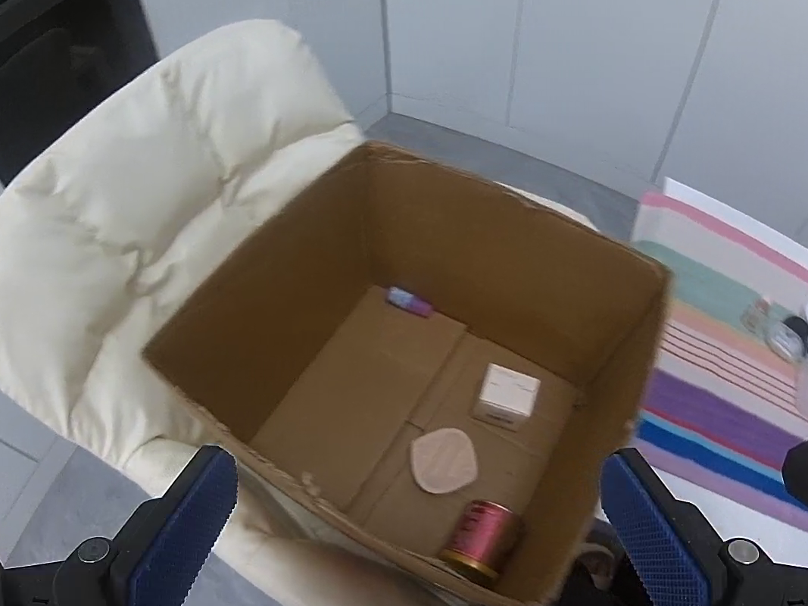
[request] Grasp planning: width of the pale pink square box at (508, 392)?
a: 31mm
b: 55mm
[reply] b
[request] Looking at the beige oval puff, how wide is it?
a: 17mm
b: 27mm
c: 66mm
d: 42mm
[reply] c
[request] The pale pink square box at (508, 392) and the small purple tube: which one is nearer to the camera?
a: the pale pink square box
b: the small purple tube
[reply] a
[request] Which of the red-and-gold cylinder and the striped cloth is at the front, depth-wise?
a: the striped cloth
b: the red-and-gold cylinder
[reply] b
